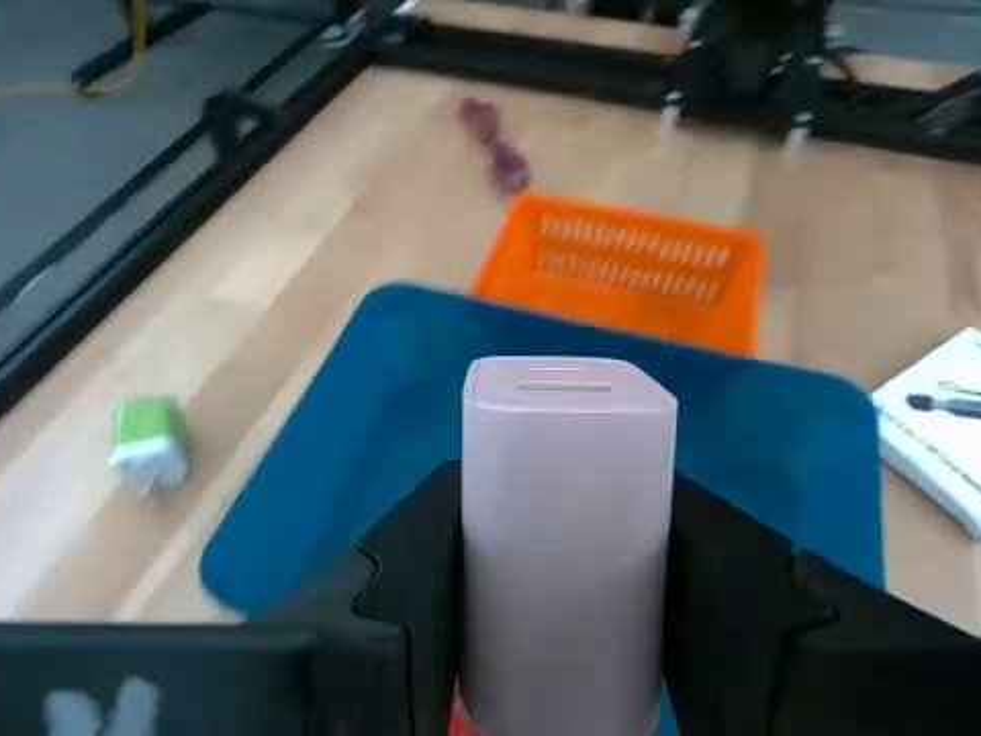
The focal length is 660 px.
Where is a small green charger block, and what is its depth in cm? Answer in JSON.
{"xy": [148, 452], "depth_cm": 33.9}
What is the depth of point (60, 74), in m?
2.624
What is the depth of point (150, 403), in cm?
35.6
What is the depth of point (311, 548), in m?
0.331
